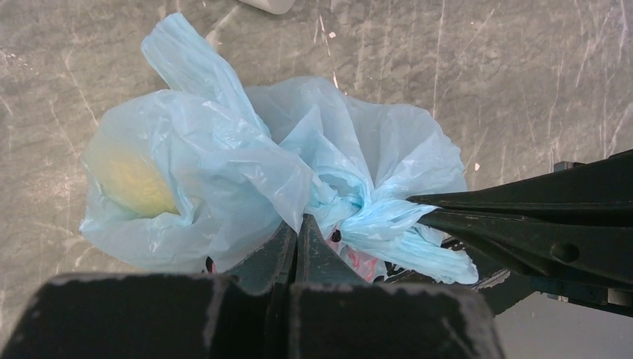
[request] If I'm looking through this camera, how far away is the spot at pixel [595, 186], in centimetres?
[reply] 13.1
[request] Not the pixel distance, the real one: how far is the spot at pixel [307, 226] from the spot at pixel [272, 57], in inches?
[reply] 9.1
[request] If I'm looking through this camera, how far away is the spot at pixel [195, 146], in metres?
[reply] 0.145
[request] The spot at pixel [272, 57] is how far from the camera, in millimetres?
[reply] 306
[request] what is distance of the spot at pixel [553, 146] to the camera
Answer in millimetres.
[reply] 471
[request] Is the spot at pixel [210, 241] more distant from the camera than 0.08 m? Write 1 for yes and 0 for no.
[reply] 1
